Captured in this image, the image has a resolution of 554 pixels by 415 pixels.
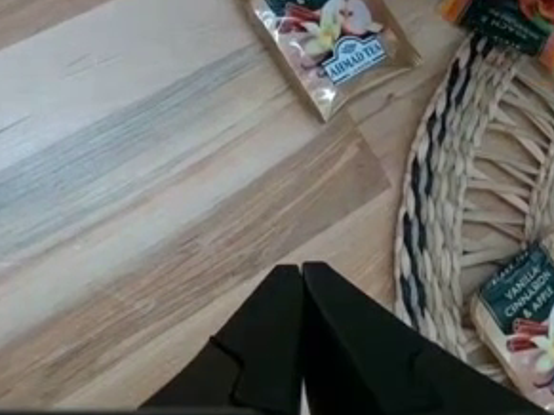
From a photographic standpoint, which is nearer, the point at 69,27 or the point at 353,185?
the point at 69,27

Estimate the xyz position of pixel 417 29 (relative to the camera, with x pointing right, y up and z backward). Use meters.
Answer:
(0.069, 0.087, -0.302)

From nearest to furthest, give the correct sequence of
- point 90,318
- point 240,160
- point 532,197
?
point 90,318, point 240,160, point 532,197

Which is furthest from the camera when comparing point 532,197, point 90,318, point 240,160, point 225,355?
point 532,197

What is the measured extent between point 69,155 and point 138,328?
74 mm

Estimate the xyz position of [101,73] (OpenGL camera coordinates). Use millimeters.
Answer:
(-73, 56, -251)

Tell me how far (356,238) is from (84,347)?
123 millimetres

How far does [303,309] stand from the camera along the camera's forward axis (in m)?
0.09

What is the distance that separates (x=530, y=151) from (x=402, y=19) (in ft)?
0.29

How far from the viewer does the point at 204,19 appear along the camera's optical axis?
10.57 inches

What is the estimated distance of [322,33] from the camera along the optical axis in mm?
282

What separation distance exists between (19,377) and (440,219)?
0.19 meters

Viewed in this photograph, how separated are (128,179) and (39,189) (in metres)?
0.04

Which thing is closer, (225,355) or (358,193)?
(225,355)

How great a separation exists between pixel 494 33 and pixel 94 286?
22.2 centimetres

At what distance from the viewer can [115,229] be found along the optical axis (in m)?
0.24

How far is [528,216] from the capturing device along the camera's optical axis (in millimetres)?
302

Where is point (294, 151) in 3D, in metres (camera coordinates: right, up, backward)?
(0.007, 0.025, -0.273)

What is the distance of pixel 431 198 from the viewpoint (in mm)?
286

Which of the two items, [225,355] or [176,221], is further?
[176,221]

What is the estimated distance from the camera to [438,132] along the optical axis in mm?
293

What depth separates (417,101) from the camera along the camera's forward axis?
0.971 feet

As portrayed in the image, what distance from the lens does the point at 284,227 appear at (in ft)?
0.87
